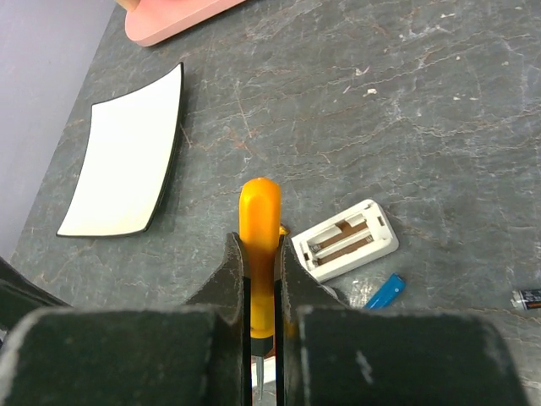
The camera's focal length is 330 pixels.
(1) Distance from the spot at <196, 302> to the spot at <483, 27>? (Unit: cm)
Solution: distance from the spot at <483, 27> to the spot at <196, 302> is roughly 27.1 cm
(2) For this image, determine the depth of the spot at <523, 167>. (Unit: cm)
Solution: The z-distance from the camera to the spot at <523, 167> is 19.4 cm.
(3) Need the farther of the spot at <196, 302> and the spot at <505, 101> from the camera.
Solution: Depth comparison of the spot at <196, 302> and the spot at <505, 101>: the farther is the spot at <505, 101>.
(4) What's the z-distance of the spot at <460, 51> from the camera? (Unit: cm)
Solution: The scene depth at the spot at <460, 51> is 23.6 cm.
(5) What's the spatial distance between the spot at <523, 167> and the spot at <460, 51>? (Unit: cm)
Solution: Going straight from the spot at <523, 167> to the spot at <460, 51> covers 9.9 cm.
